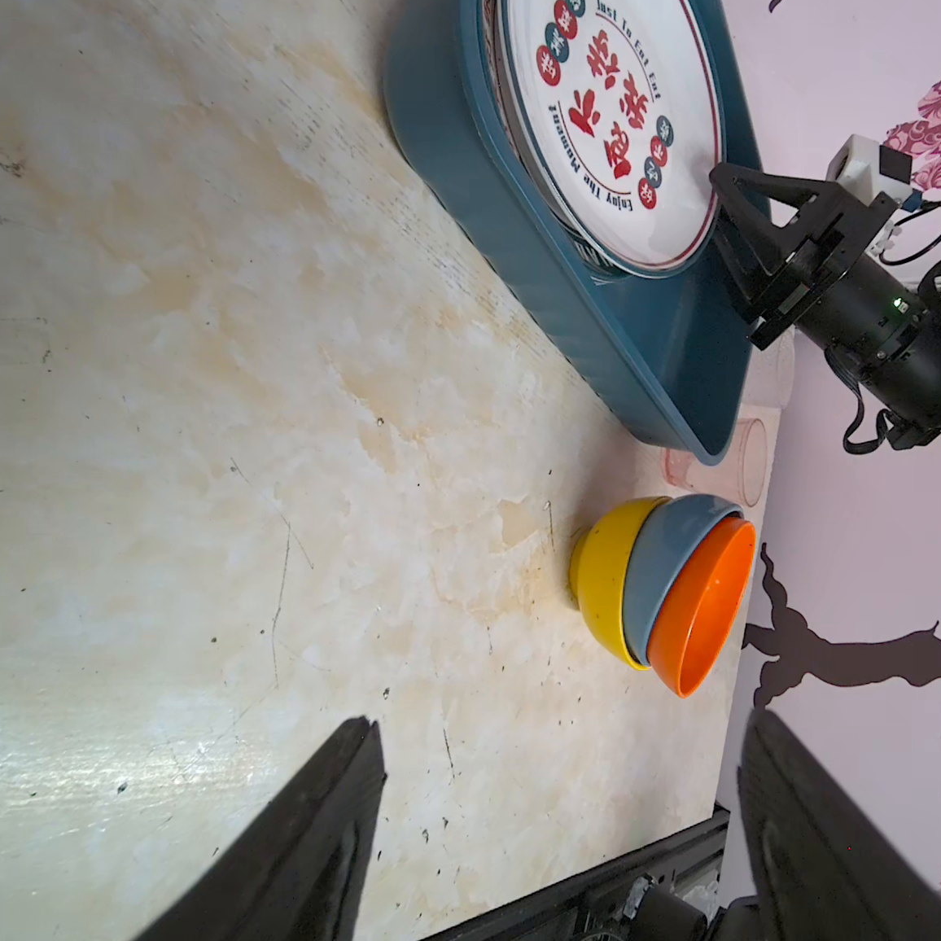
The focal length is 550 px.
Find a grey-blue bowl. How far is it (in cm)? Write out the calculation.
Position in the image: (680, 525)
Edges: (623, 631), (706, 494)
Apparent size = √((706 − 623)² + (631 − 494)²) = 160 px
Actual size ≈ 9.7 cm
Depth = focal length × actual size / apparent size = 550 × 9.7 / 160 = 33.3 cm
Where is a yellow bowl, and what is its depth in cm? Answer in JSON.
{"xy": [598, 562], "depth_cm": 35.5}
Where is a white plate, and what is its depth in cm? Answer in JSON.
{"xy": [609, 80], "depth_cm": 32.9}
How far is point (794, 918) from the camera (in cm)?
7.7
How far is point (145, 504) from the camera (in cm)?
18.2
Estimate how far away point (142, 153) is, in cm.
17.5
